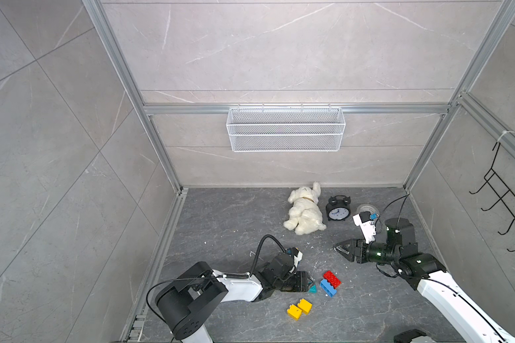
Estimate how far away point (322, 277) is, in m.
0.920
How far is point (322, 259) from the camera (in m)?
0.974
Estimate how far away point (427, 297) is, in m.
0.534
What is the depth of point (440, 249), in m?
1.057
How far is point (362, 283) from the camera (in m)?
0.911
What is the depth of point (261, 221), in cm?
109.2
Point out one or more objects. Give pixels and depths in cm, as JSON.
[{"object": "yellow lego brick", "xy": [306, 307], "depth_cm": 83.1}, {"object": "yellow lego brick", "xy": [295, 312], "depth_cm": 81.8}]
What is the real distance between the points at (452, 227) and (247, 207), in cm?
87.7
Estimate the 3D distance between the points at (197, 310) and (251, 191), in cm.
81.3
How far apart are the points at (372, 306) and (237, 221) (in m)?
0.643
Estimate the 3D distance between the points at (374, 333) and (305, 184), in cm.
73.4
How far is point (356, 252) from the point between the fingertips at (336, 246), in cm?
8.8
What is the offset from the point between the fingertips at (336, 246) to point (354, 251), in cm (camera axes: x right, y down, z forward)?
2.8, 0.3, -8.8
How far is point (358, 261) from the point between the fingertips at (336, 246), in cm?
10.9
